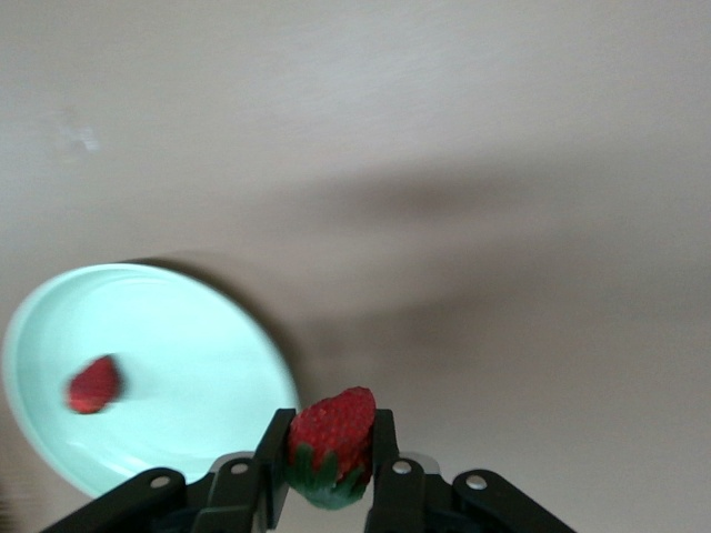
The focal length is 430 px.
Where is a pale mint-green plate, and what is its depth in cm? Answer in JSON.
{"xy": [208, 378], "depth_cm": 29.5}
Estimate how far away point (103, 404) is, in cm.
28.5
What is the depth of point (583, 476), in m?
0.29
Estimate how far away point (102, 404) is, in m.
0.28
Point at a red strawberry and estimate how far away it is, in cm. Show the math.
Position in the image: (329, 461)
Endpoints: (326, 507), (333, 397)
Apparent size = sqrt((333 - 326)^2 + (507 - 397)^2) = 110 px
True size ≈ 3.4 cm
Distance from the camera = focal length * true size / apparent size = 430 * 3.4 / 110 = 13.3 cm
